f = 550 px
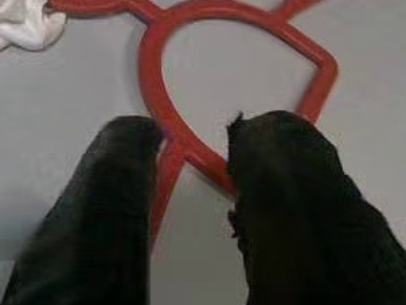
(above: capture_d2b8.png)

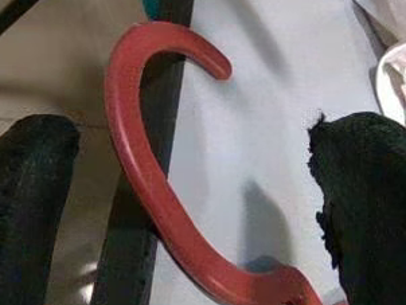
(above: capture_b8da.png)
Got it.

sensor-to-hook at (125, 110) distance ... 113 millimeters
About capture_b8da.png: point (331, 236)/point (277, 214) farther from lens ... point (277, 214)
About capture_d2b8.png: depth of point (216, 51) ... 198 millimeters
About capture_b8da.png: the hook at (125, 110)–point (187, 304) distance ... 40 millimeters
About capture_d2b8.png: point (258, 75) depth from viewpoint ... 199 millimeters
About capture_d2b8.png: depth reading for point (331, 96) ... 209 millimeters
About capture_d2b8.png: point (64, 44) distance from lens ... 170 millimeters
